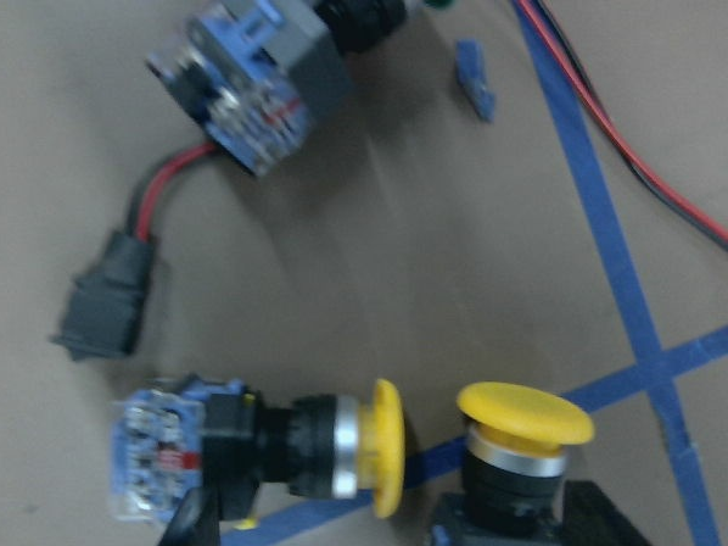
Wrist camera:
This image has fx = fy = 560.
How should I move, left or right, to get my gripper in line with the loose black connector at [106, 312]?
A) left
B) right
A) left

